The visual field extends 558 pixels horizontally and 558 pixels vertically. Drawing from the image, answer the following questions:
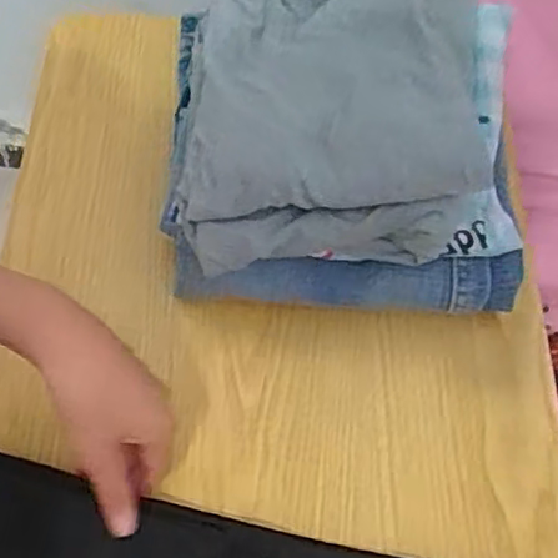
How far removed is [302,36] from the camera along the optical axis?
51.4 cm

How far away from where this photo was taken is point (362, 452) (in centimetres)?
49.6

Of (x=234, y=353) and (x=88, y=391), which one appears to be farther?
(x=234, y=353)

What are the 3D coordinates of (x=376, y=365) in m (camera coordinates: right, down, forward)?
(0.064, 0.058, 0.515)

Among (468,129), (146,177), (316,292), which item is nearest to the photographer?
(468,129)

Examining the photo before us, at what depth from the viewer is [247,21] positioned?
1.741 ft

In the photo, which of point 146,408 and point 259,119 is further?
point 259,119

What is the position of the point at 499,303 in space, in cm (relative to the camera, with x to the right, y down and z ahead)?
(14.6, 1.6, 51.6)

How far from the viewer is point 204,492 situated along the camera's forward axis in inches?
19.23

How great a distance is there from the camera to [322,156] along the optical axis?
1.514 ft

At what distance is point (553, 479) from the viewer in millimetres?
498

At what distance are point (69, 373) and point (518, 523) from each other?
0.952 ft

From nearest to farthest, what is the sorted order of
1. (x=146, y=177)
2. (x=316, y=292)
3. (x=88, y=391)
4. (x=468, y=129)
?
(x=88, y=391) → (x=468, y=129) → (x=316, y=292) → (x=146, y=177)

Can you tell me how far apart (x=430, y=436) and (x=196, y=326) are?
0.17 metres

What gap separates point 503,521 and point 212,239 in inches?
9.82

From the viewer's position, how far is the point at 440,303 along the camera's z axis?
0.52 metres

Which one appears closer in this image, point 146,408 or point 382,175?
point 146,408

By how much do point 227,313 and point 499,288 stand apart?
0.602ft

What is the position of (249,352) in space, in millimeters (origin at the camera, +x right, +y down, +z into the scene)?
(-22, 51, 525)

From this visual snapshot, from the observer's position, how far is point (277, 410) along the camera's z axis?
511 mm

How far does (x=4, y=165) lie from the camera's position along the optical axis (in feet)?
4.95

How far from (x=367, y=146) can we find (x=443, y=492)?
0.22 metres

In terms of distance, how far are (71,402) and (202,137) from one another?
0.21m
